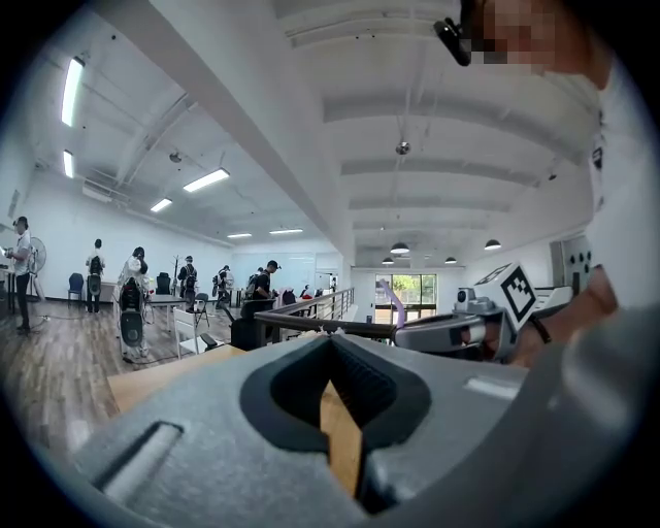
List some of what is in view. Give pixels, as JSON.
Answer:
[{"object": "straw", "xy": [397, 304]}]

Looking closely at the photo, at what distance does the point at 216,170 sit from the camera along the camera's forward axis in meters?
1.94

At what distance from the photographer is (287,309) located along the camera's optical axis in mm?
1466

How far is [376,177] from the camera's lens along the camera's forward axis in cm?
356.3

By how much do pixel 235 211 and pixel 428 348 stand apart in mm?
6477

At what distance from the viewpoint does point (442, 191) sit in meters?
3.72

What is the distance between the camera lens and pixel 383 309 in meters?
6.00

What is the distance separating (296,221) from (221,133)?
4.10 m

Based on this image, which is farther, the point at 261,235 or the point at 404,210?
the point at 261,235

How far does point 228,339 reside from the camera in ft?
8.64

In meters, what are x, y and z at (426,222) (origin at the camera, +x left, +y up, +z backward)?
(-3.768, 1.538, -5.374)

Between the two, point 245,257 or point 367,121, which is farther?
point 245,257

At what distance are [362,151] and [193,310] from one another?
17.279 ft

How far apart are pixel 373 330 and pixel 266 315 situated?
28.49 inches

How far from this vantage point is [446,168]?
109.66 inches

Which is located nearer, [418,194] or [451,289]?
[418,194]

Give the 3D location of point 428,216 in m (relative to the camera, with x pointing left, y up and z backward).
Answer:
(-3.588, 1.659, -4.959)

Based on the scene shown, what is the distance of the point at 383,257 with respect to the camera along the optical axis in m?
6.38
